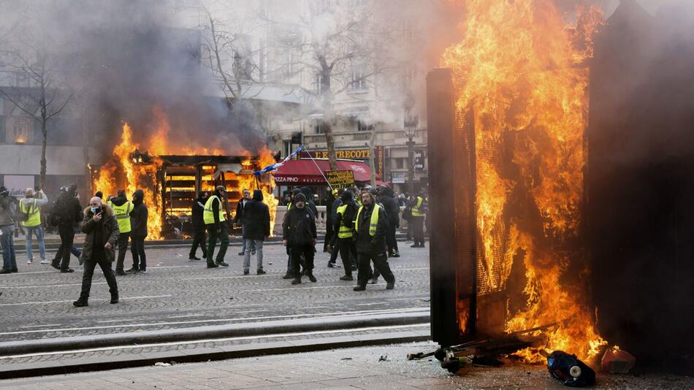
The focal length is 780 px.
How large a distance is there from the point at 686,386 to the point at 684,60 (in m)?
2.59

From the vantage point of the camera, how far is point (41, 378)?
23.0 feet

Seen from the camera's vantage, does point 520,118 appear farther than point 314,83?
No

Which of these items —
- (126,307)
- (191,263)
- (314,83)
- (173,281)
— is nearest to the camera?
(126,307)

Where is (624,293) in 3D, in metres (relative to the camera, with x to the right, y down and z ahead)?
(2.32, 0.83, 6.54)

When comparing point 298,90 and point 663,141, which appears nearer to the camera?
point 663,141

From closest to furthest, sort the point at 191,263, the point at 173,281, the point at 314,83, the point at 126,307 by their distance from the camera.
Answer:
the point at 126,307, the point at 173,281, the point at 191,263, the point at 314,83

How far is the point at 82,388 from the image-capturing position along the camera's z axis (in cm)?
643

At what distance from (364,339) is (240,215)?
10.9 metres

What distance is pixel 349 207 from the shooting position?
14.0m

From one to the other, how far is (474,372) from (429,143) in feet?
6.47

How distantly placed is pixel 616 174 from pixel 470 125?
1277 millimetres

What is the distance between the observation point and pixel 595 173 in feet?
21.7

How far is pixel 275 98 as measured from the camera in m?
33.6

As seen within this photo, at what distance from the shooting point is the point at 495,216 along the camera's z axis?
686 cm

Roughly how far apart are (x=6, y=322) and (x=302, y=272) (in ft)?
18.9

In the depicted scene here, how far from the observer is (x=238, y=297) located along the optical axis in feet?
39.7

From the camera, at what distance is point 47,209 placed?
103 feet

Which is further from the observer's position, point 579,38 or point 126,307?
point 126,307

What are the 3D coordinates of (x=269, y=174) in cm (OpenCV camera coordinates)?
(-259, -67, 2609)

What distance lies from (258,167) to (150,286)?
12.4m

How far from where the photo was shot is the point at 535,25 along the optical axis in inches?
274

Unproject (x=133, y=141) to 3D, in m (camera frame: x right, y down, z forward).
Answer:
(-7.34, -1.84, 26.89)
